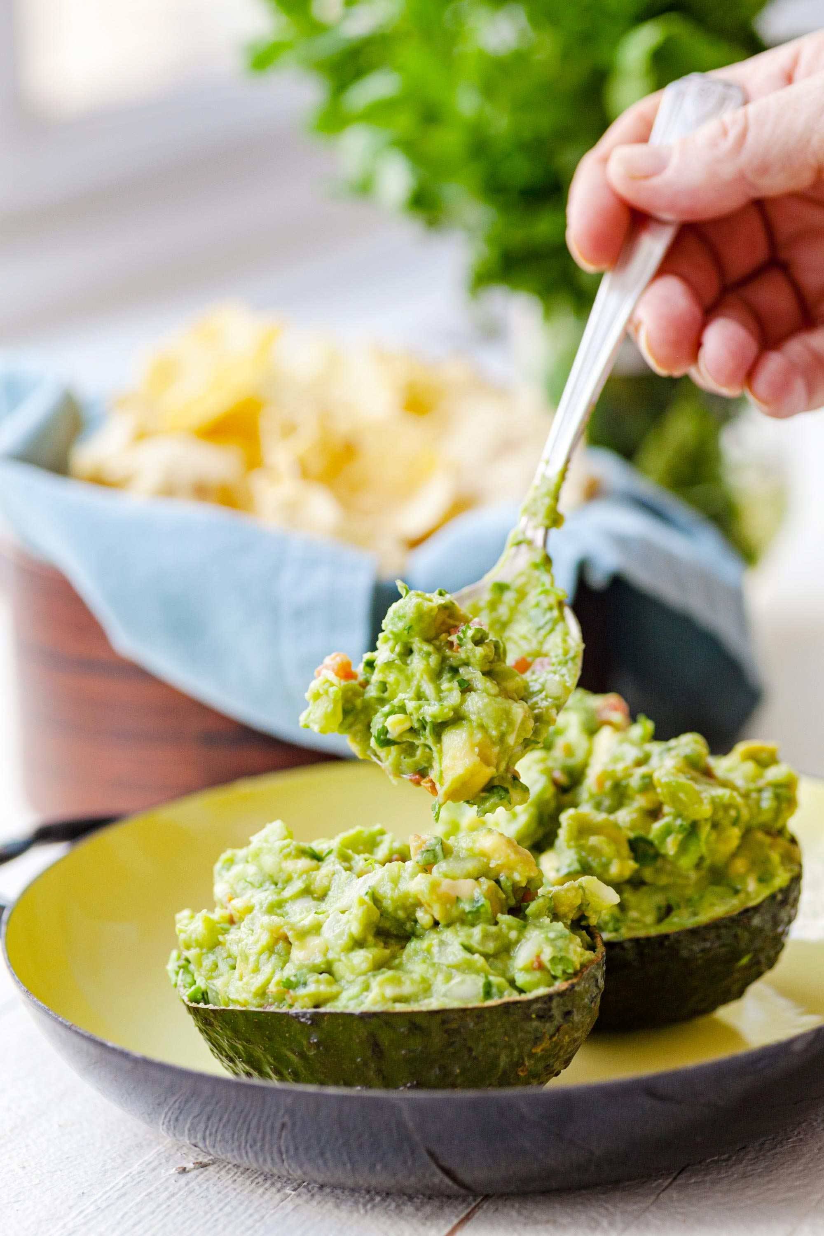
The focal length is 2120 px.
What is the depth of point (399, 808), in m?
0.603
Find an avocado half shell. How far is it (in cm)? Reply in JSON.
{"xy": [410, 1038], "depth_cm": 43.4}
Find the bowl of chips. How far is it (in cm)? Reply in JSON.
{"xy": [271, 472], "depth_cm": 78.3}
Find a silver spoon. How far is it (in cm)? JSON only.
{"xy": [603, 345], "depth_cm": 56.2}
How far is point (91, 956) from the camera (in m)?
0.530
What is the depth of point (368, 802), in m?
0.602
